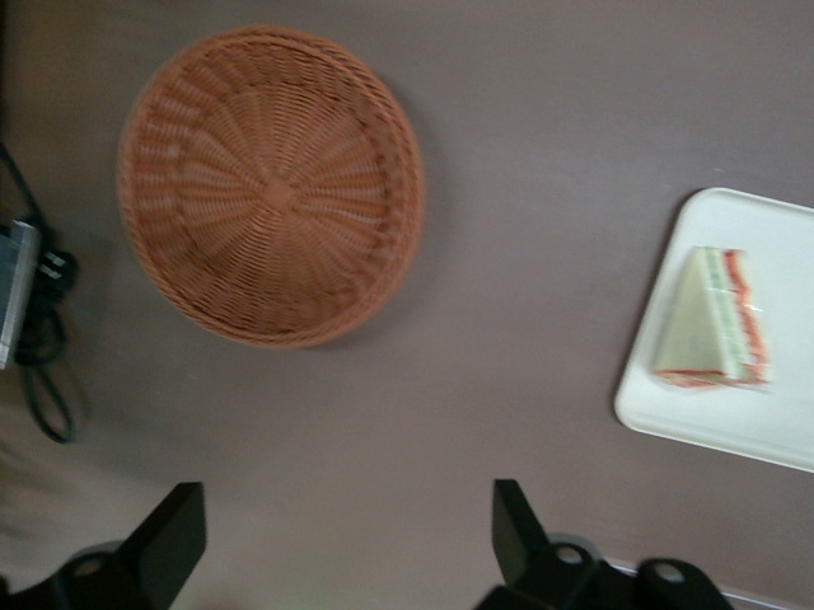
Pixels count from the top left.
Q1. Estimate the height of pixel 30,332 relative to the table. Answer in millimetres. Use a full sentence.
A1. Relative to the table, the height of pixel 30,332 is 19 millimeters.

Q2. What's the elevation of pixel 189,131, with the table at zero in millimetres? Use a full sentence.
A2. Measured up from the table, pixel 189,131 is at 18 millimeters.

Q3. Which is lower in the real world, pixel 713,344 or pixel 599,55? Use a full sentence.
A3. Of pixel 713,344 and pixel 599,55, pixel 599,55 is lower.

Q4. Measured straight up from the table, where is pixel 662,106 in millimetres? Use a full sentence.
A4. Relative to the table, the height of pixel 662,106 is 0 millimeters.

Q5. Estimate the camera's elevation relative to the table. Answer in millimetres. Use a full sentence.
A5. The lens's height over the table is 520 millimeters.

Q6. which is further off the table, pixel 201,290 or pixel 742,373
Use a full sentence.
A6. The one that's higher is pixel 742,373.

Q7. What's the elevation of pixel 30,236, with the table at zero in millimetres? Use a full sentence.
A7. Pixel 30,236 is 75 millimeters above the table.

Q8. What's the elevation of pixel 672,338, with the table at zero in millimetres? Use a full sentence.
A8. Pixel 672,338 is 18 millimeters above the table.

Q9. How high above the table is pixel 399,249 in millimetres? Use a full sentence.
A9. Pixel 399,249 is 55 millimeters above the table.

